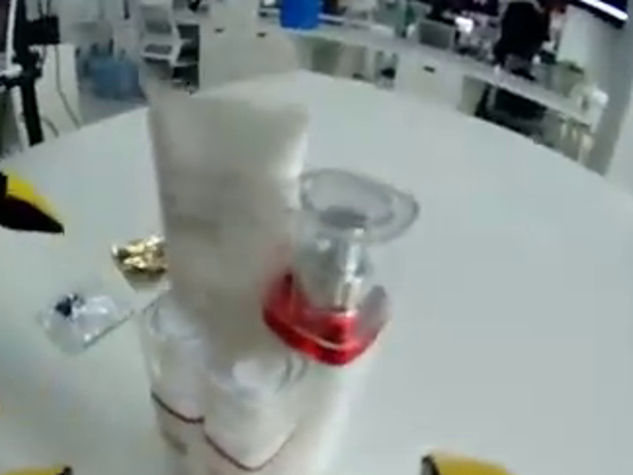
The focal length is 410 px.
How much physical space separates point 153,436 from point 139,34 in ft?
12.416

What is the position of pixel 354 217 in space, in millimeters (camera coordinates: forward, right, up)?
(120, 11, 6)

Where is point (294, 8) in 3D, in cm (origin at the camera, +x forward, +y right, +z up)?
(263.7, -9.7, 165.4)

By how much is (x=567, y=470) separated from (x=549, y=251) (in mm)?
314

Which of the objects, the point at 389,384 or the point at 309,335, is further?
the point at 389,384

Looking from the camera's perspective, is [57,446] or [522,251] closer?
[57,446]

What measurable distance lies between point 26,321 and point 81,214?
0.553 feet

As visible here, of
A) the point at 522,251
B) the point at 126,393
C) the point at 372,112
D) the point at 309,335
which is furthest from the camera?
the point at 372,112

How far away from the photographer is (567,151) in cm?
281.0

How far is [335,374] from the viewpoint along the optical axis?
0.133 metres

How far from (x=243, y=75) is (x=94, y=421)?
2910 millimetres

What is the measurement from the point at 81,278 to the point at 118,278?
0.115 ft

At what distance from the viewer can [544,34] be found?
3166 millimetres

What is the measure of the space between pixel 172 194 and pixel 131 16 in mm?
3898

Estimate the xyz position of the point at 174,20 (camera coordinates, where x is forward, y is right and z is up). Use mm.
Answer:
(2921, -1081, 1838)

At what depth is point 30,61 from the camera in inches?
24.41

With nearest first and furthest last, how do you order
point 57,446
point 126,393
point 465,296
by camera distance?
point 57,446 → point 126,393 → point 465,296

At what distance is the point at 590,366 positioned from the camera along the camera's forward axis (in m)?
0.308

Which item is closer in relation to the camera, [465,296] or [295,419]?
[295,419]

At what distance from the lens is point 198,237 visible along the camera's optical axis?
0.146 metres

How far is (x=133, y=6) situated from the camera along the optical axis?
3.039 meters

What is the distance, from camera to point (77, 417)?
0.205 m

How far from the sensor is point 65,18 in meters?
3.125
